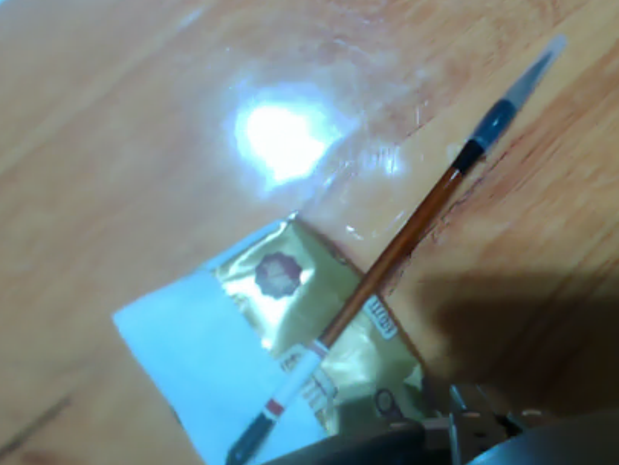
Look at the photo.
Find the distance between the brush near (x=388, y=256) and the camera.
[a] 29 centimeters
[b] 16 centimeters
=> [a]
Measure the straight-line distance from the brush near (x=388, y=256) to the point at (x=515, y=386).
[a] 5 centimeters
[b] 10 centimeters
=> [b]
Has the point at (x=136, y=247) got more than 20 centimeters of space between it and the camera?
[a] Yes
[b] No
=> [a]
